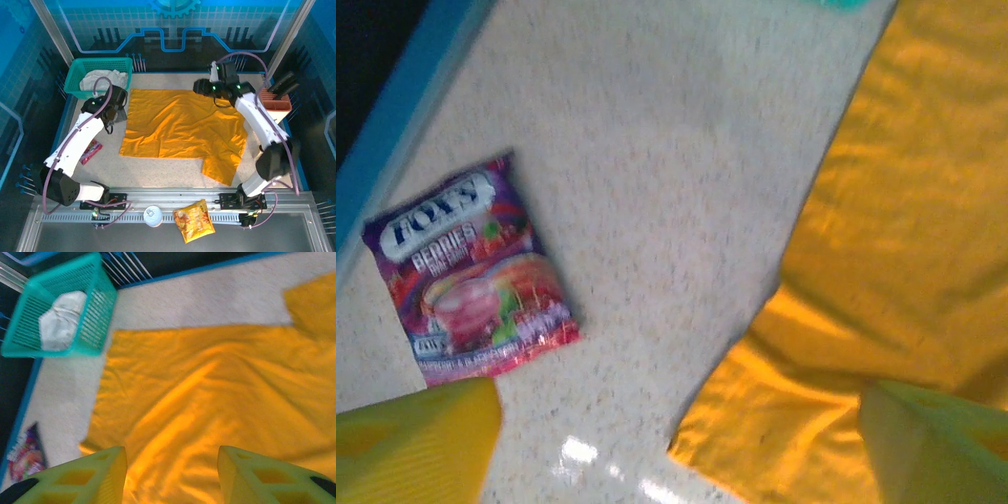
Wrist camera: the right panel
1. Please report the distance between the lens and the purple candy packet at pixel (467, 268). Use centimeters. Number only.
28.6
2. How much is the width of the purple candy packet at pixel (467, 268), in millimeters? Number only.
116
